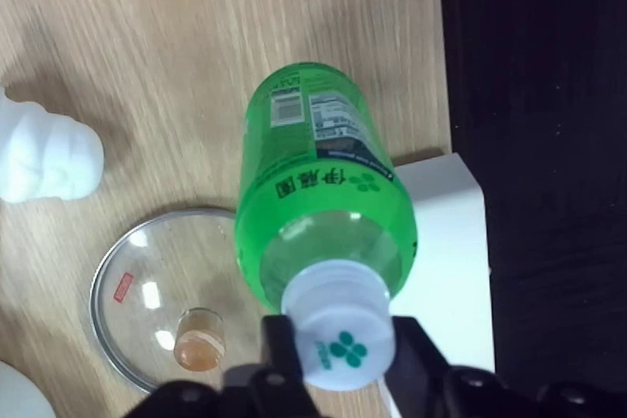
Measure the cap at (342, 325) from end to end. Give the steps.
Real size ≈ 3.7 cm
Edge pixels: (321, 261), (363, 386)
Size in the image = sqrt((363 - 321)^2 + (386 - 261)^2) = 132 px
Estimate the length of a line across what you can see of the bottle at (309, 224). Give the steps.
Real size ≈ 5.9 cm
Edge pixels: (236, 218), (416, 235)
Size in the image = sqrt((416 - 236)^2 + (235 - 218)^2) = 181 px
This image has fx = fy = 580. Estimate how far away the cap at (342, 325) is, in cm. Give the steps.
Depth = focal length * real size / size in the image = 580 * 3.7 / 132 = 16.3 cm
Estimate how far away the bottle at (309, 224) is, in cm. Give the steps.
Depth = focal length * real size / size in the image = 580 * 5.9 / 181 = 18.9 cm
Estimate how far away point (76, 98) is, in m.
0.38
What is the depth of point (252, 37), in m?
0.36
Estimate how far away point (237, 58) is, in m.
0.37
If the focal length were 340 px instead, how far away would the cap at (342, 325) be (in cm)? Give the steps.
Depth = focal length * real size / size in the image = 340 * 3.7 / 132 = 9.5 cm
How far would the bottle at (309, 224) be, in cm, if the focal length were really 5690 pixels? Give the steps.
Depth = focal length * real size / size in the image = 5690 * 5.9 / 181 = 185.5 cm
